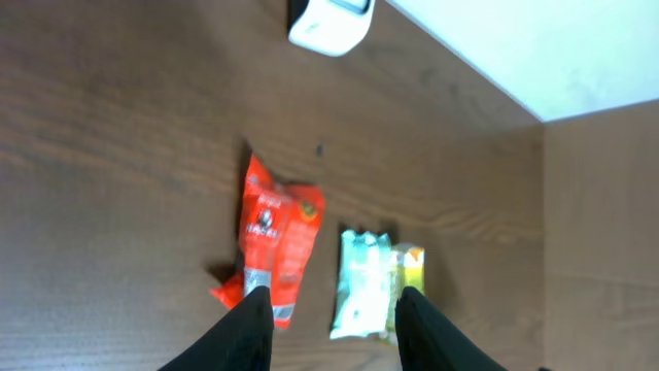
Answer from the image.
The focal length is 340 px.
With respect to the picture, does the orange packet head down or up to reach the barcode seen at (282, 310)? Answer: down
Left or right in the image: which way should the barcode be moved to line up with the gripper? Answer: right
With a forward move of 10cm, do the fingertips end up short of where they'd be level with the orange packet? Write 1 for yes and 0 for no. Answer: 1
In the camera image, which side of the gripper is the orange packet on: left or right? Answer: left
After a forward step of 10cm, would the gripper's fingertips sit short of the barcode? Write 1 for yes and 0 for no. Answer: 1
